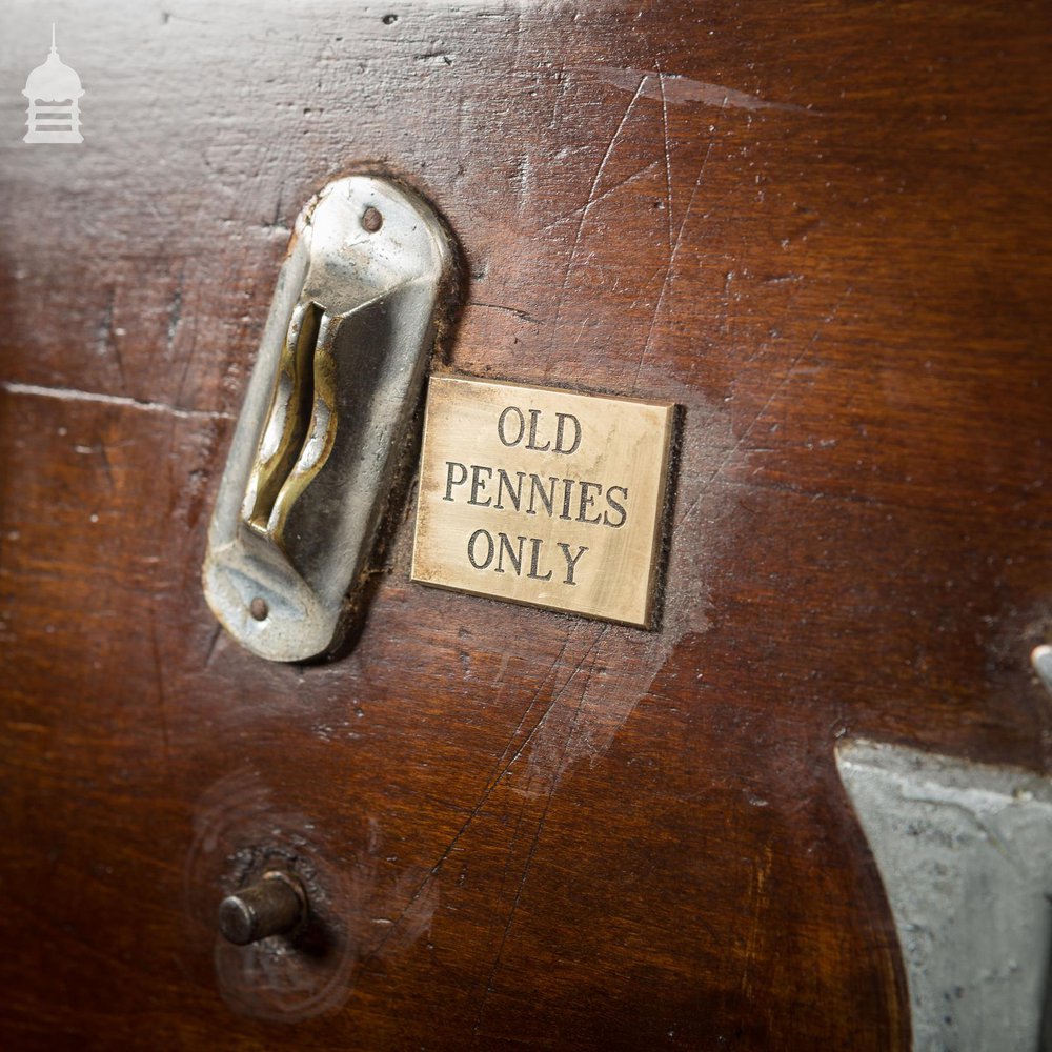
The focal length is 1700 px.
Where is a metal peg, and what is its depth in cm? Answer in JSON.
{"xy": [263, 909], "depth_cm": 24.2}
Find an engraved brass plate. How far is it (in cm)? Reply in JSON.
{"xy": [543, 497], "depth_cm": 22.7}
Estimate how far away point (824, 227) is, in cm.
21.7
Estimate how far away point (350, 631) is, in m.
0.24
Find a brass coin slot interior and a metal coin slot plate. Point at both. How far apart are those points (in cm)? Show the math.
Brass coin slot interior: at (295, 422), depth ≈ 23.8 cm
Metal coin slot plate: at (325, 416), depth ≈ 23.5 cm
Difference in the image plane ≈ 0.5 cm
Depth difference = 23.8 − 23.5 = 0.3 cm
Distance = √(difference in the image plane² + depth difference²) = √(0.5² + 0.3²) = 0.6 cm
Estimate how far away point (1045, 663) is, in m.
0.21
